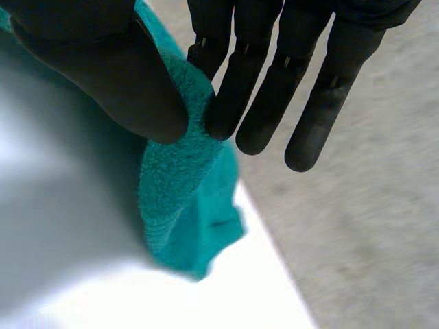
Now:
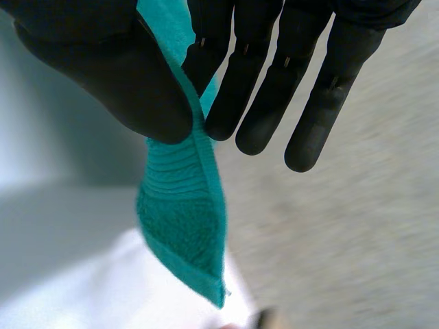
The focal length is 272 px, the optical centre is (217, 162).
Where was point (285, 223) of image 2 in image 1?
[366, 268]
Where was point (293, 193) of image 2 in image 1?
[374, 236]
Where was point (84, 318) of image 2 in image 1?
out of view
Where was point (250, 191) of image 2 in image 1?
[326, 233]
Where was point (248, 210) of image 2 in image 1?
[324, 253]
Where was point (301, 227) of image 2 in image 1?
[385, 273]
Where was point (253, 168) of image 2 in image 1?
[328, 209]
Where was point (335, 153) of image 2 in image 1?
[419, 194]
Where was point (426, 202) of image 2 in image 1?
out of view
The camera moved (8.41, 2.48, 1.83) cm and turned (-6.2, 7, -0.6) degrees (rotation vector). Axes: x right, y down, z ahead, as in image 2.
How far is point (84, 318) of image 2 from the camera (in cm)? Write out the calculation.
Same point in image 1: out of view, so can't triangulate
Estimated depth ≈ 23.2 cm
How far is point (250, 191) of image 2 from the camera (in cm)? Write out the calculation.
Same point in image 1: (326, 233)
Lens distortion: small
Corrected for the turn = (326, 233) rotated by (6.2, -7, 0.6) degrees = (287, 201)
Shift in x = 287 - 250 = 37 px
Pixels from centre = 287 - 217 = 70 px
Depth = (focal length · move right - pixels from centre · move ahead) / shift = (272 · 8.41 - 70 · 1.83) / 37 = (2287.52 - 128.1) / 37 = 2159.42 / 37 = 58.4 cm
